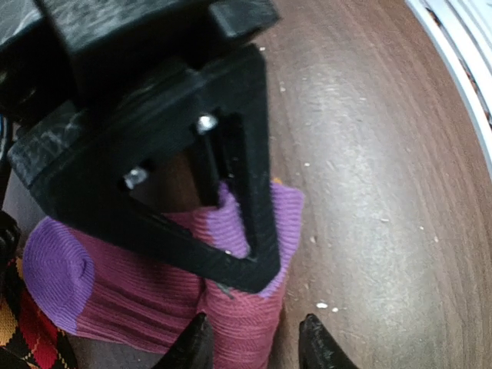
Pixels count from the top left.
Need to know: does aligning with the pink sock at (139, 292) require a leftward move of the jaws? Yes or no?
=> Yes.
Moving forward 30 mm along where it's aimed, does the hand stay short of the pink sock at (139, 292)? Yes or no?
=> No.
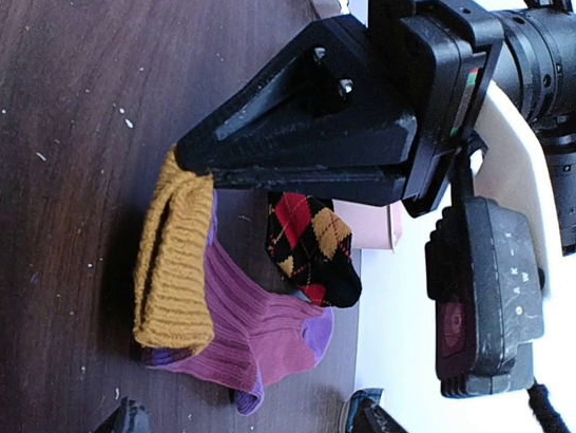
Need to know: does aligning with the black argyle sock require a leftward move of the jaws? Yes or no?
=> No.
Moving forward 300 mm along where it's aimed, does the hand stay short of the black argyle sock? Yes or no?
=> No.
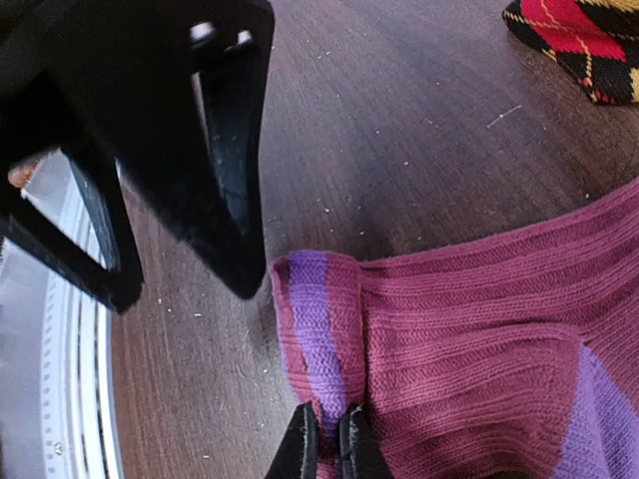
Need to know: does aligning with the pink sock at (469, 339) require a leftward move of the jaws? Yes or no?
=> No.
